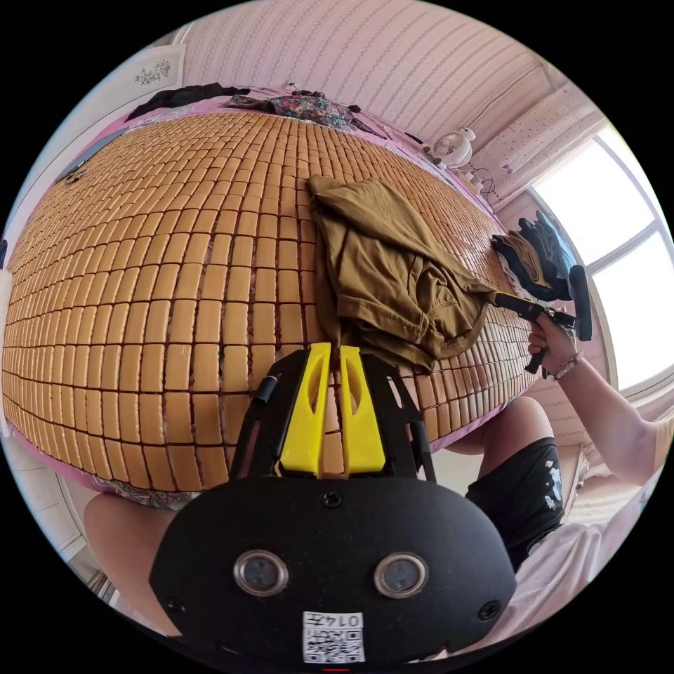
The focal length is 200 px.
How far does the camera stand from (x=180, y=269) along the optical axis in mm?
141

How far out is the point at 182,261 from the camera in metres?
0.14

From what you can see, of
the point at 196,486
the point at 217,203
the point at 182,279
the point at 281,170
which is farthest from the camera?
the point at 281,170

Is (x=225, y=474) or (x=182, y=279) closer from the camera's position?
(x=225, y=474)

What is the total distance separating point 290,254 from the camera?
19.4 centimetres

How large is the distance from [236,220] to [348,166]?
0.30m

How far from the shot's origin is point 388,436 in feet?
0.23

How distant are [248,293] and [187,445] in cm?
13.7

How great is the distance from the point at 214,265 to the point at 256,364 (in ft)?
0.34

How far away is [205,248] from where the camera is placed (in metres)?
0.16

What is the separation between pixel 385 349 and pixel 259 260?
0.513ft

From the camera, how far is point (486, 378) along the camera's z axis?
0.900 feet

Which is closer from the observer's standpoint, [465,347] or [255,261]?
[255,261]

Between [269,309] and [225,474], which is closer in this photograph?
[225,474]

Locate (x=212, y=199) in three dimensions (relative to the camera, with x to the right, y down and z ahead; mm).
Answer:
(-156, -175, 173)

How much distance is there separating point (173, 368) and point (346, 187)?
0.30 m

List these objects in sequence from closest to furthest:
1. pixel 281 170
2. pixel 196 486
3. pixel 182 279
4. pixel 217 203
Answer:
pixel 196 486 → pixel 182 279 → pixel 217 203 → pixel 281 170

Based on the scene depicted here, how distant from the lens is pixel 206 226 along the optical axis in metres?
0.16

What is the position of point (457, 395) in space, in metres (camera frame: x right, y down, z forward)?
(0.155, 0.070, 0.229)

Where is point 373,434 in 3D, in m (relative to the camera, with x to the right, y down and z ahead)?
(0.013, 0.035, 0.071)

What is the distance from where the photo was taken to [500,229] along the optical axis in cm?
81.4

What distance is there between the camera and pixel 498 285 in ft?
1.41

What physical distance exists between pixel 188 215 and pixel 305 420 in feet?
0.80
